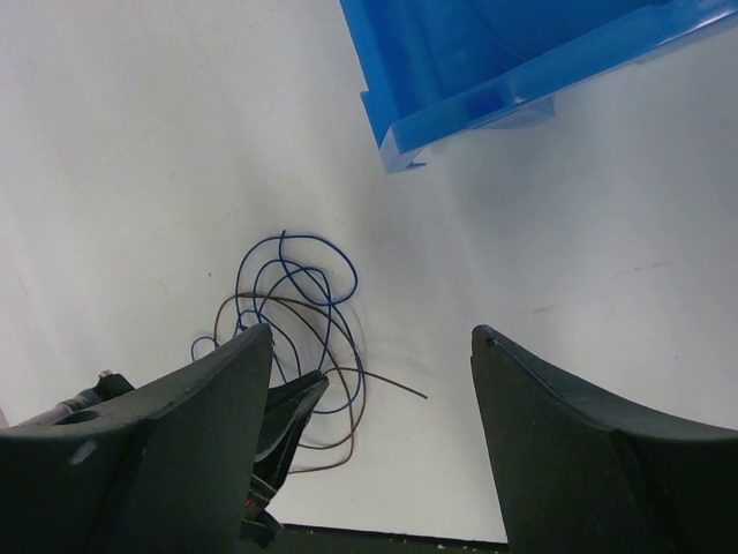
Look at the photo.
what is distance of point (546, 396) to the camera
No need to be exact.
0.08 m
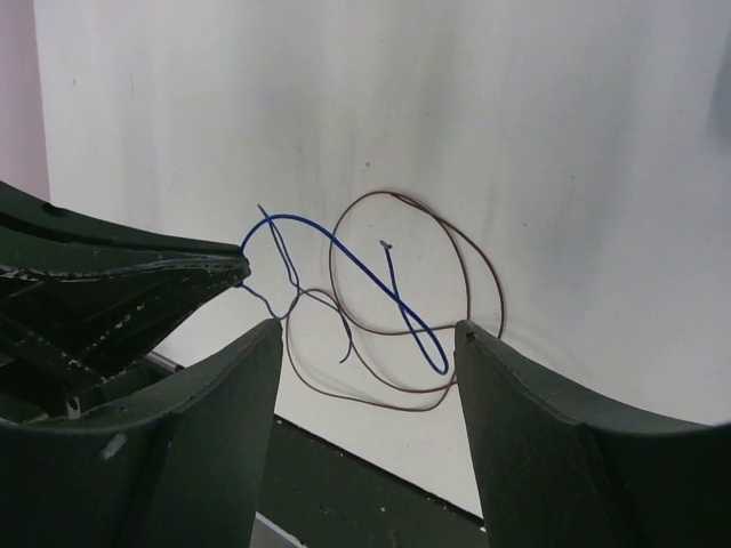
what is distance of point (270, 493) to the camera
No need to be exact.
0.46 m
